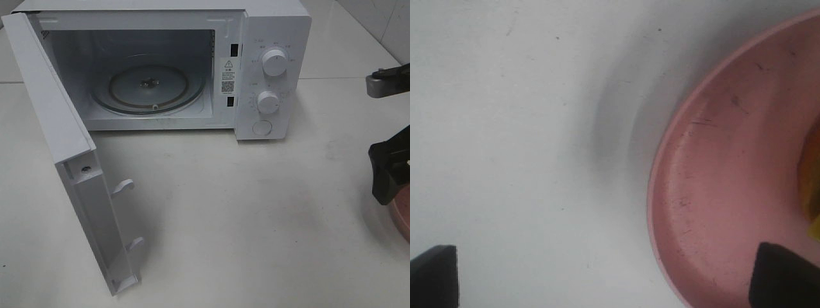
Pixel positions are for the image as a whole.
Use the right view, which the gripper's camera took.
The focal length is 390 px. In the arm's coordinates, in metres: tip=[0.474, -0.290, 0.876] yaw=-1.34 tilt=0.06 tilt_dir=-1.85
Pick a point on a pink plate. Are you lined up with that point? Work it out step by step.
Pink plate: at (722, 202)
Spot straight below the gripper: (591, 148)
Error right in the picture ≈ 0.082 m
Error up in the picture ≈ -0.035 m
Picture right, in the arm's axes = (cos(yaw), sin(yaw)) = (cos(-1.34), sin(-1.34)) = (0.229, -0.973)
Picture up, in the arm's axes = (-sin(yaw), cos(yaw)) = (0.973, 0.229)
Move = error right * picture right + error up * picture up = 0.082 * (0.229, -0.973) + (-0.035) * (0.973, 0.229) = (-0.015, -0.088) m
New position = tip + move = (0.474, -0.290) + (-0.015, -0.088) = (0.459, -0.378) m
Length of the move = sqrt((-0.015)^2 + (-0.088)^2) = 0.089 m
Lined up (within 0.02 m)? 0.089 >= 0.02, so no
